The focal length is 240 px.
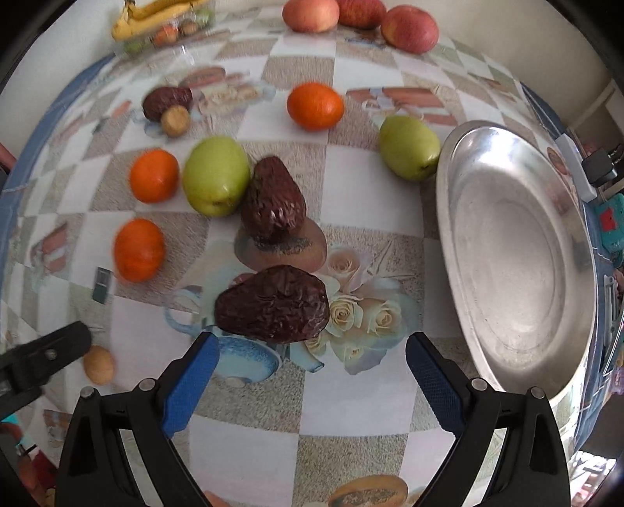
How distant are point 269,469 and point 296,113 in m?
0.221

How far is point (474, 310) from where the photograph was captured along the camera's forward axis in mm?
128

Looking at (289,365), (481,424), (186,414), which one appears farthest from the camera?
(289,365)

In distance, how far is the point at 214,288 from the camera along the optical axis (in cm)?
12.5

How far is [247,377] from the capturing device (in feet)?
0.379

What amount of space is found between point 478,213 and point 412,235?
6.6 cm

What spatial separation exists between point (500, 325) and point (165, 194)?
241mm

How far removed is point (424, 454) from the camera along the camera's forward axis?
10.6 cm

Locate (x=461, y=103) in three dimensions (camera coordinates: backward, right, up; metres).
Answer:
(-0.163, 0.152, 0.166)

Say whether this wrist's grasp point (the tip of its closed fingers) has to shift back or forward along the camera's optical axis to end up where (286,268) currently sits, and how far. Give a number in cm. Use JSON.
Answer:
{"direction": "back", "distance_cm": 2.6}

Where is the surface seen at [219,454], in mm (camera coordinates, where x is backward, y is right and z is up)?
(-103, -54, -111)

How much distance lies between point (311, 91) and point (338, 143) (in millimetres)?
42

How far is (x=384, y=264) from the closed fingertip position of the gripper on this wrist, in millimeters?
56

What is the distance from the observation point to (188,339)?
0.118 m

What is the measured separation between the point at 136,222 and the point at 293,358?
0.114 m

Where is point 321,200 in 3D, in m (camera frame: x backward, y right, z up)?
(-0.140, 0.006, 0.041)

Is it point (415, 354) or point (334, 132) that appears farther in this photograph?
point (334, 132)

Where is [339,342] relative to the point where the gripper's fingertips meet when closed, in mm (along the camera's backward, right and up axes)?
(7, 14, -3)

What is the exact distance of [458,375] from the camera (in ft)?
0.225

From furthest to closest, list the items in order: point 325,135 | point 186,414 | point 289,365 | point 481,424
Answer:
point 325,135 > point 289,365 > point 186,414 > point 481,424

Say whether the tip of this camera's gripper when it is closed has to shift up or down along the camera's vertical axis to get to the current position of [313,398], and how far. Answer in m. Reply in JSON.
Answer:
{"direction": "down", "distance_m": 0.033}

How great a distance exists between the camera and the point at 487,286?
0.132 m

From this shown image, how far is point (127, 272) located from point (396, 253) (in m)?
0.153

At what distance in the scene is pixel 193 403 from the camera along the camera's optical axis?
0.243 feet

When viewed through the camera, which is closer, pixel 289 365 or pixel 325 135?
pixel 289 365

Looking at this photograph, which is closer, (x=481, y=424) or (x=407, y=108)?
(x=481, y=424)

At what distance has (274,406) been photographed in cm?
11.3
